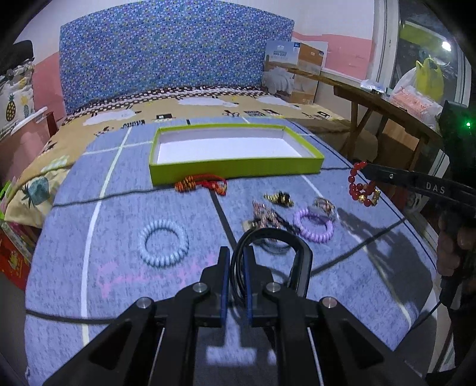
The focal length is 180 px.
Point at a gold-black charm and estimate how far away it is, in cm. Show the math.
Location: (280, 197)
Opposite edges: (269, 194), (293, 202)
Size in pixels = √((293 − 269)² + (202 − 194)²) = 25 px
Physical size ≈ 3.3 cm
Distance from the camera = focal length × physical size ÷ size in pixels = 180 × 3.3 ÷ 25 = 23.8 cm
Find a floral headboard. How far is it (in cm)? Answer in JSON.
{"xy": [167, 59], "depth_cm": 96.0}
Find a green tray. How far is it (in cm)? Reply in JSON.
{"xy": [235, 171], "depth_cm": 25.0}
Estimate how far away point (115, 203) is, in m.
0.200
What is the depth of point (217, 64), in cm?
114.3
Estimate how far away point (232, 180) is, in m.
0.256
